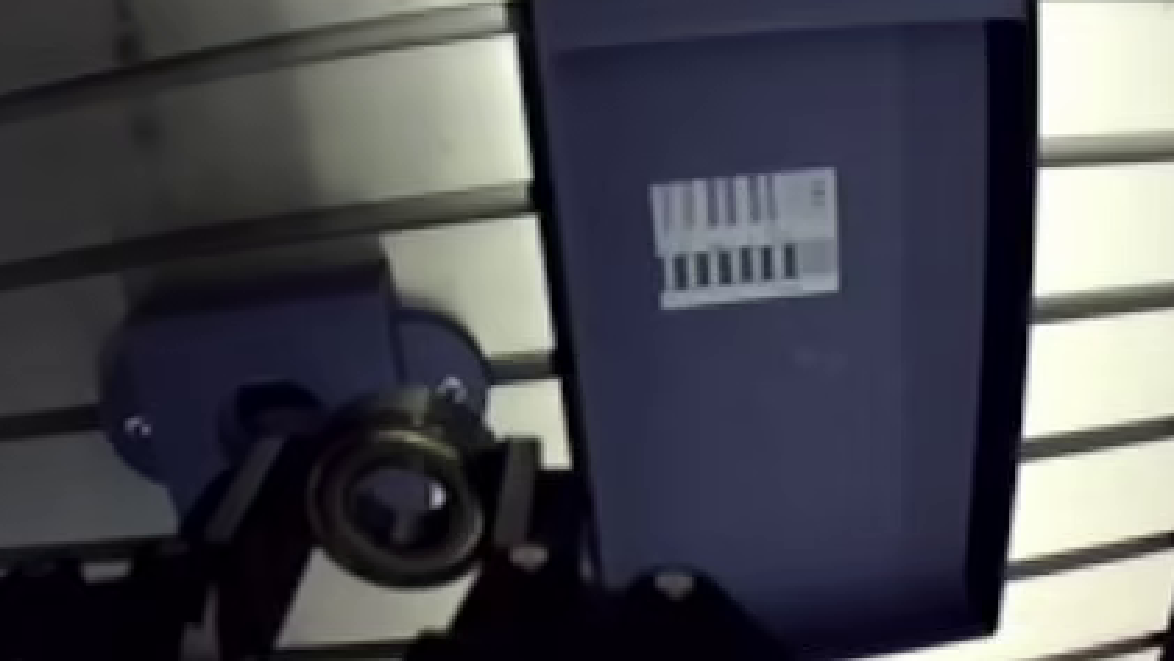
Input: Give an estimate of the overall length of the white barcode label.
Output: 2.0 inches
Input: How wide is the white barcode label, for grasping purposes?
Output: 1.4 inches
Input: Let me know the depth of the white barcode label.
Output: 11.3 inches
